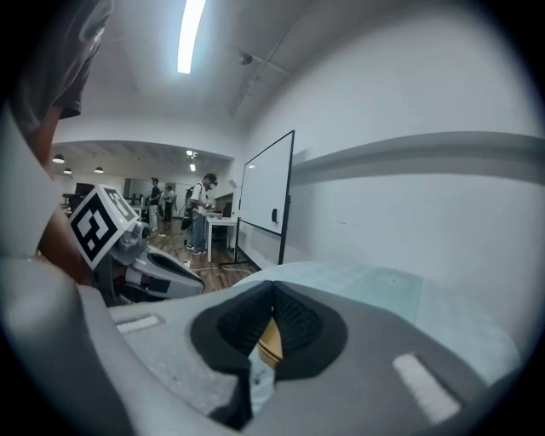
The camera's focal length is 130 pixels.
pixel (x=354, y=192)/pixel (x=271, y=132) farther from lens: pixel (x=271, y=132)
true distance pixel (x=354, y=192) to pixel (x=273, y=168): 2.5 feet
deeper of pixel (x=344, y=134) and pixel (x=260, y=125): pixel (x=260, y=125)
distance from camera to pixel (x=381, y=219): 2.2 feet
camera range to pixel (x=273, y=168): 4.0 feet
distance camera to pixel (x=245, y=166): 6.6 feet
